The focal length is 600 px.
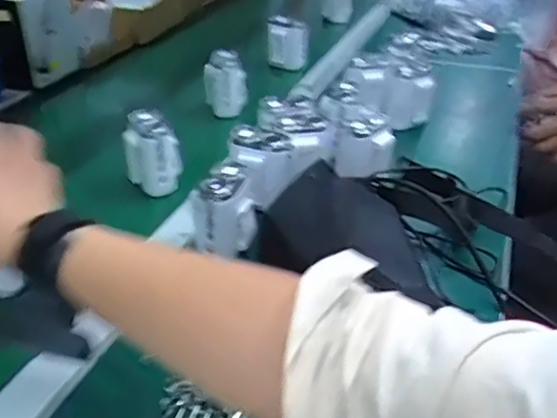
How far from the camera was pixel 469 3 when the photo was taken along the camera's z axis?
1285mm

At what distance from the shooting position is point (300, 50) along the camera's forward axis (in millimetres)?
1061

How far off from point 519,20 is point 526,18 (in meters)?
0.051

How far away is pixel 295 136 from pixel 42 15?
0.498m

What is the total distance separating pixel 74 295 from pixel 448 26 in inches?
44.28

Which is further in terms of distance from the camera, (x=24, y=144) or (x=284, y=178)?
(x=284, y=178)

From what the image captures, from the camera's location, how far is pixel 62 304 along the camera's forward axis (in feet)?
1.249

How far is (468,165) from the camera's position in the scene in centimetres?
78.4

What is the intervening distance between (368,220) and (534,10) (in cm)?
113.9

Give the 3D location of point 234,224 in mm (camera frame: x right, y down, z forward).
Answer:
(-41, 14, 555)

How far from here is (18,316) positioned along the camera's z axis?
1.237 ft

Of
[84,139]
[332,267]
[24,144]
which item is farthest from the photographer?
[84,139]

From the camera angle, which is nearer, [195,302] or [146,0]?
[195,302]

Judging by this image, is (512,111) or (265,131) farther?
(512,111)

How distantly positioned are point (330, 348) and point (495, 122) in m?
0.685

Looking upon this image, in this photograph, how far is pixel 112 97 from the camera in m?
1.209

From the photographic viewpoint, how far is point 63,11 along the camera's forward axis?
949mm

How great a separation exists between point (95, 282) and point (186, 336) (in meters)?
0.067

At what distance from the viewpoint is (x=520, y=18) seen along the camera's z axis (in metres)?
1.367

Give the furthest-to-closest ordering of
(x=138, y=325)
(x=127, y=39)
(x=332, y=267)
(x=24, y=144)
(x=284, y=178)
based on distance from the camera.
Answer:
(x=127, y=39)
(x=284, y=178)
(x=24, y=144)
(x=138, y=325)
(x=332, y=267)

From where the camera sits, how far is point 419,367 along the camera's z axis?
278 mm

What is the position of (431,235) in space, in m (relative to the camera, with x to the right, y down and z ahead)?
(0.153, 0.027, 0.607)

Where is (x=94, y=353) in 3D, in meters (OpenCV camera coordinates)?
(-0.121, 0.095, 0.384)
